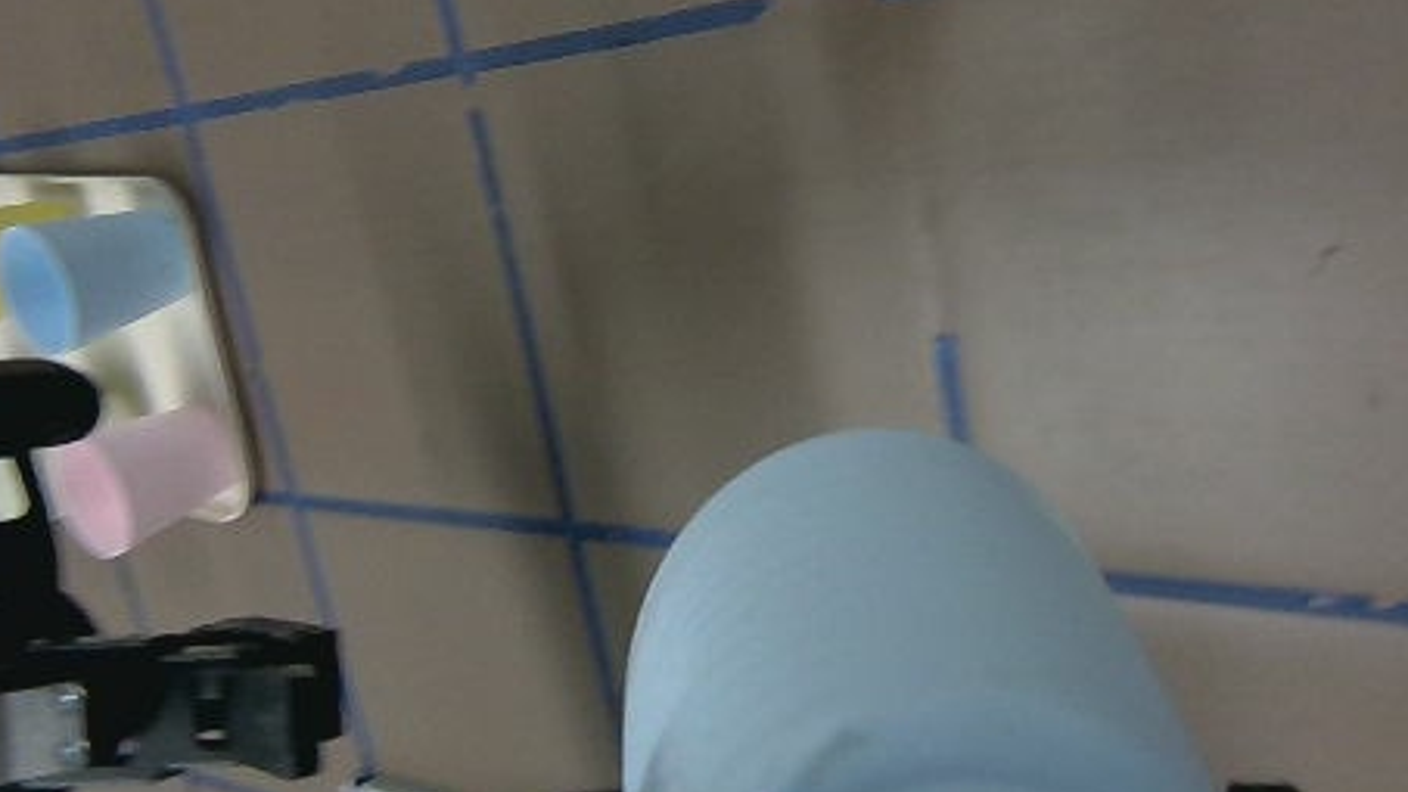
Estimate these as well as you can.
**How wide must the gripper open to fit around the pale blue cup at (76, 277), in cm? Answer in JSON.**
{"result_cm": 6.5}

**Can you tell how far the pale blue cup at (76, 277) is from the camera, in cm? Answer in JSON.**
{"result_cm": 79.8}

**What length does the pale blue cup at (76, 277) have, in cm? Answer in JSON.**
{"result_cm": 10.9}

